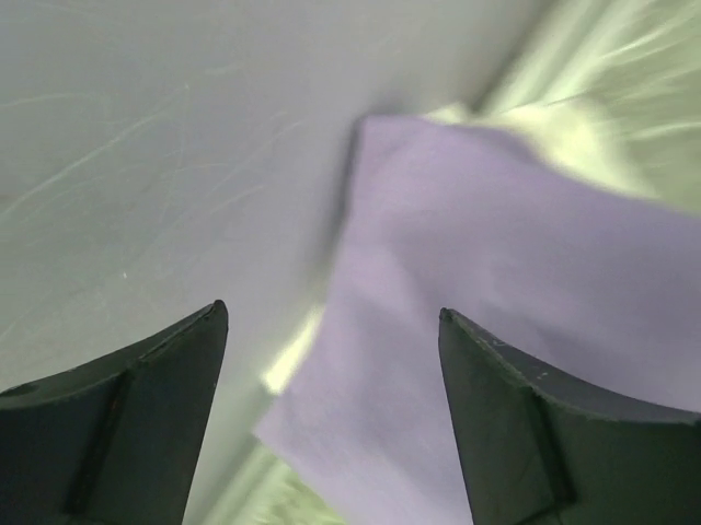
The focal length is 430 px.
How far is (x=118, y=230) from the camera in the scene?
149 millimetres

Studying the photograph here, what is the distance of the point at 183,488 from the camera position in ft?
0.37

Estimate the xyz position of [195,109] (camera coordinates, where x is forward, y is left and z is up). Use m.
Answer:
(0.140, 0.051, 0.051)

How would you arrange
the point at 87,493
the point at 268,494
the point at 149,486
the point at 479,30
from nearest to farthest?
1. the point at 87,493
2. the point at 149,486
3. the point at 479,30
4. the point at 268,494

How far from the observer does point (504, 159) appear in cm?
18.2

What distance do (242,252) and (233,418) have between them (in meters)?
0.17

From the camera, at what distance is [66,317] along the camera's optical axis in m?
0.16

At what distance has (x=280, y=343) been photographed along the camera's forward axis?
293mm

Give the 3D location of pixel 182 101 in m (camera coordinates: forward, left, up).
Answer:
(0.135, 0.053, 0.052)

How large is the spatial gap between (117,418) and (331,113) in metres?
0.15

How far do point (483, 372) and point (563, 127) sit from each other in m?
0.16

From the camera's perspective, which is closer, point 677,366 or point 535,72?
point 677,366

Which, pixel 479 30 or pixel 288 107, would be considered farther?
pixel 479 30

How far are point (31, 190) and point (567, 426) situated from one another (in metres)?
0.14

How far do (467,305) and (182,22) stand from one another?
0.15 metres

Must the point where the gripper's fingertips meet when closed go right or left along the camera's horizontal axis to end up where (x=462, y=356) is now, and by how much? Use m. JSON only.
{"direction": "right", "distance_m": 0.038}

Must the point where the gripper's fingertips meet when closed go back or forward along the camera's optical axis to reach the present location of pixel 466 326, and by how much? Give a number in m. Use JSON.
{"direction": "back", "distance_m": 0.027}

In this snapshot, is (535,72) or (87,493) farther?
(535,72)

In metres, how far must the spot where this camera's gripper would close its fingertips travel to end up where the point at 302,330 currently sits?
0.14

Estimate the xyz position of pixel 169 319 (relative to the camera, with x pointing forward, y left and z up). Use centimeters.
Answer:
(19.9, 8.4, -2.5)

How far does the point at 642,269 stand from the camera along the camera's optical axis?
152 mm

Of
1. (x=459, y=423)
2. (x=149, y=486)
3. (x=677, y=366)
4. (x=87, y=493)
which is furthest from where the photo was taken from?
(x=677, y=366)

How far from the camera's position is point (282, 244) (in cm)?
22.4

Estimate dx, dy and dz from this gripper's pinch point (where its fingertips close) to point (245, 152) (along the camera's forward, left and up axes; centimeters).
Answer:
(1.8, 3.4, 6.2)

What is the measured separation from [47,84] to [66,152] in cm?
1.9

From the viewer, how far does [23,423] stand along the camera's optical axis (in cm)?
5.8

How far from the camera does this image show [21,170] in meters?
0.12
